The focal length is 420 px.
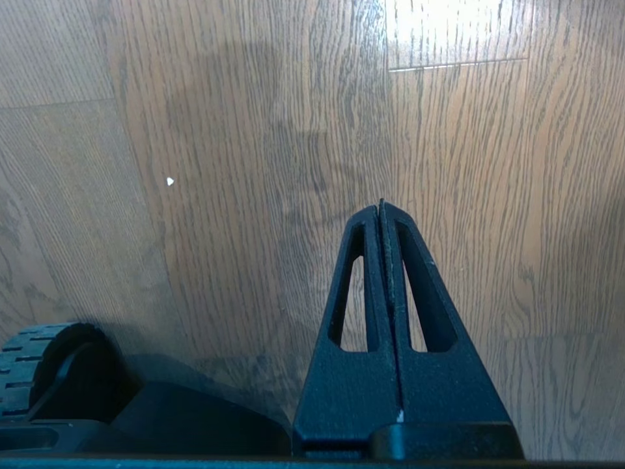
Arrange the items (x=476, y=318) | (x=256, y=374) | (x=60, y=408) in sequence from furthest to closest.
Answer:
(x=256, y=374)
(x=476, y=318)
(x=60, y=408)

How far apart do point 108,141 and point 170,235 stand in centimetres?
10.9

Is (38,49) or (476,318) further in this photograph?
(476,318)

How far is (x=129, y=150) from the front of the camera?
0.416 metres

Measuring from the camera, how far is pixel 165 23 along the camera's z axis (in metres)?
0.369

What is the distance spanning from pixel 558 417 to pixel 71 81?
2.255ft

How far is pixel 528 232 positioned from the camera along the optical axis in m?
0.426

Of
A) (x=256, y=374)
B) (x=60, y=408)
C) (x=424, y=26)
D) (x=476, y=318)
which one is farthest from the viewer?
(x=256, y=374)

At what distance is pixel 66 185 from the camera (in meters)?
0.436

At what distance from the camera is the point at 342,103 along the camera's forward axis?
0.384 metres

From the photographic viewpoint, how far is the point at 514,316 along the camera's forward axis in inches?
18.39

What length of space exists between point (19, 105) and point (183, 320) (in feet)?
0.878

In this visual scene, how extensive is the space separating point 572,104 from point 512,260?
6.59 inches

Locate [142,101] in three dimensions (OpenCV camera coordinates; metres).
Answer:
(-0.158, -0.124, 0.397)

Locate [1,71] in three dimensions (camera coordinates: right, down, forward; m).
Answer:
(-0.282, -0.148, 0.395)

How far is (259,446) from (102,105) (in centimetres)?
40.2

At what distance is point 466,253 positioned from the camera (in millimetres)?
436

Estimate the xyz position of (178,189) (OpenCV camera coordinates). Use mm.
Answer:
(-136, -45, 430)

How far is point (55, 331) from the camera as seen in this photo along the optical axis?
43.7 cm

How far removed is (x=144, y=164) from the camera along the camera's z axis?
42.1 centimetres

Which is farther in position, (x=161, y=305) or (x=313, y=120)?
(x=161, y=305)

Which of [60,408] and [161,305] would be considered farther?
[161,305]

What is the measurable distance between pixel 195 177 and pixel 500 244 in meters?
0.323
